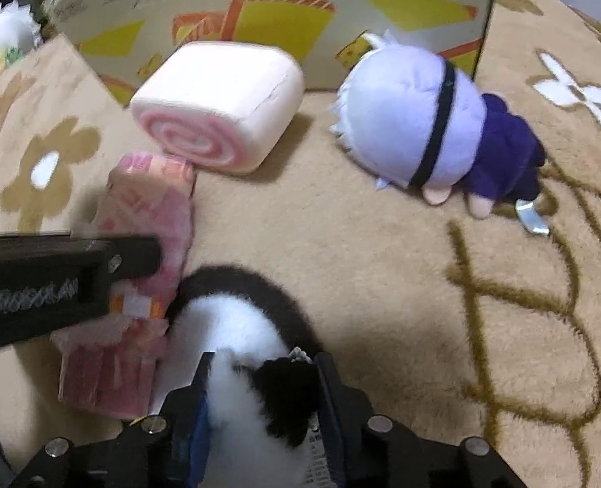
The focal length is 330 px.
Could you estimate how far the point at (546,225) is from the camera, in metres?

The depth is 0.131 m.

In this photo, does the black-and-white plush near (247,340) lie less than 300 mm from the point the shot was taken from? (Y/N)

Y.

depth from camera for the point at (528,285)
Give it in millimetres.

It's roughly 126 mm from the lens.

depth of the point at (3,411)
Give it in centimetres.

It's 12.9 cm away.

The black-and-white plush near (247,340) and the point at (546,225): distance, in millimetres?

I get 156 mm.

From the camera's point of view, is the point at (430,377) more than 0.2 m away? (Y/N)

N.

